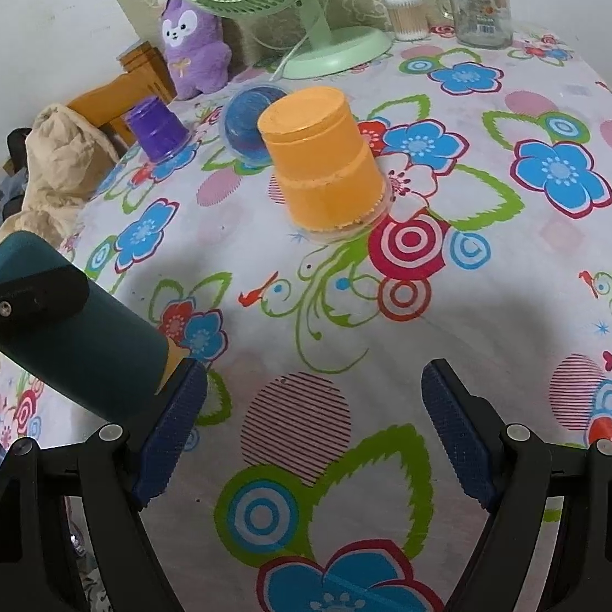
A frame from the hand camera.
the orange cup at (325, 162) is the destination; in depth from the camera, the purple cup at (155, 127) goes closer
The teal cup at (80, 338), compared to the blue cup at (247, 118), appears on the left side in the image.
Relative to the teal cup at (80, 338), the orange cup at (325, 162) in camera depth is farther.
